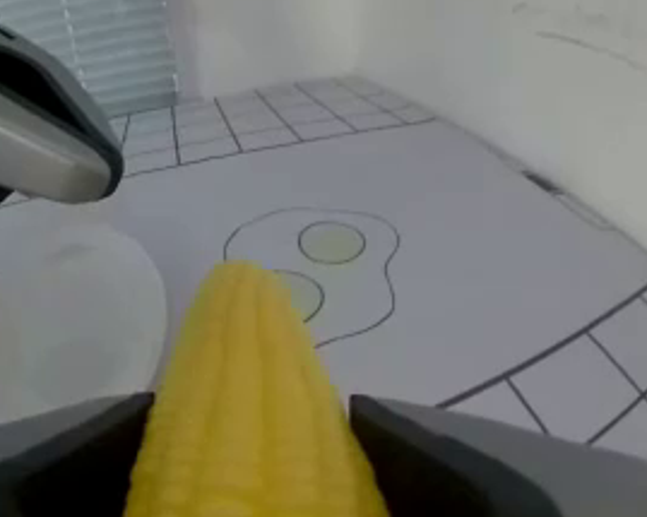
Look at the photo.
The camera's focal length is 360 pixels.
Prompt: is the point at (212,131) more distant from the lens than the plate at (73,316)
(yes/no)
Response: Yes

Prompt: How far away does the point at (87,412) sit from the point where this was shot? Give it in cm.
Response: ~7.6 centimeters

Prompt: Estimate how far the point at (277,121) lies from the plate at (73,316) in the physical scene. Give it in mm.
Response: ~334 millimeters

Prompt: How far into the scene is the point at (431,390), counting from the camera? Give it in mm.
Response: ~176 millimeters

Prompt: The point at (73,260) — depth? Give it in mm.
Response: ~215 millimeters

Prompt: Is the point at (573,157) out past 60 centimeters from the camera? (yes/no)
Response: No

